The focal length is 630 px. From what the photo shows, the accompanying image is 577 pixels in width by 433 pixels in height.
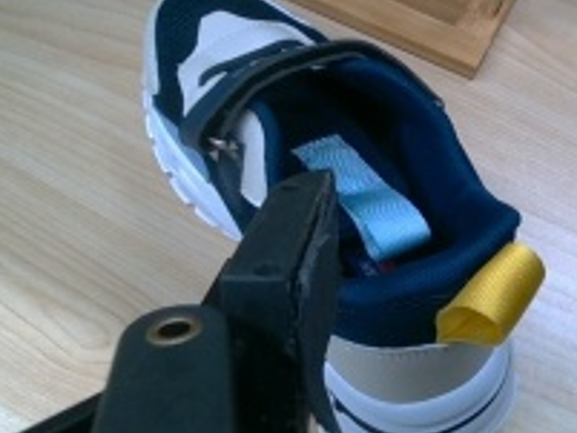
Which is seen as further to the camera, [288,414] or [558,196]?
[558,196]

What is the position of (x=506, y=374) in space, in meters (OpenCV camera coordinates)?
(0.076, 0.055, 0.211)

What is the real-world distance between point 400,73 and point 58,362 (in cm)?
16.6

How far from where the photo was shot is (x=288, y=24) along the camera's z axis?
10.22 inches

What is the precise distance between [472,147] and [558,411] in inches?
4.83

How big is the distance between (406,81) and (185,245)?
125 millimetres

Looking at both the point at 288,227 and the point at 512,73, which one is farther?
the point at 512,73

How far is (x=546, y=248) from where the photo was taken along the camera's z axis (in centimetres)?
26.0

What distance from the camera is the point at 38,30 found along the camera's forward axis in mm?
331

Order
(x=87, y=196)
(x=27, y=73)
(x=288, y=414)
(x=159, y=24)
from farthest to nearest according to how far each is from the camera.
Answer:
1. (x=27, y=73)
2. (x=87, y=196)
3. (x=159, y=24)
4. (x=288, y=414)

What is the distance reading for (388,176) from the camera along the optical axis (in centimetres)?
22.2

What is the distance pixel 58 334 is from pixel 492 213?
0.576ft

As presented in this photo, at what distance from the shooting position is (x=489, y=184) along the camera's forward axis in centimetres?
27.6

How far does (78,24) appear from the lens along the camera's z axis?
33.1 centimetres

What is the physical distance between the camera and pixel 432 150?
200 millimetres

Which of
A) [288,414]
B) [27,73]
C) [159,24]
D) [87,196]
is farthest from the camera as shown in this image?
[27,73]

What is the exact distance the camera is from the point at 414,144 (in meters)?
0.21

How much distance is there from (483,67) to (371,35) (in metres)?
0.06

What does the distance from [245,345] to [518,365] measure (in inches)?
7.63

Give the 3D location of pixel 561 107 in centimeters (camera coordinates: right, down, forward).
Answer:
(13.7, -5.5, 29.3)

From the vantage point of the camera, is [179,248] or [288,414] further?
[179,248]

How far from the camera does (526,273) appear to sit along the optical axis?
0.453 feet

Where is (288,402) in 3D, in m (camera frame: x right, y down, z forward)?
(0.000, 0.022, 0.078)
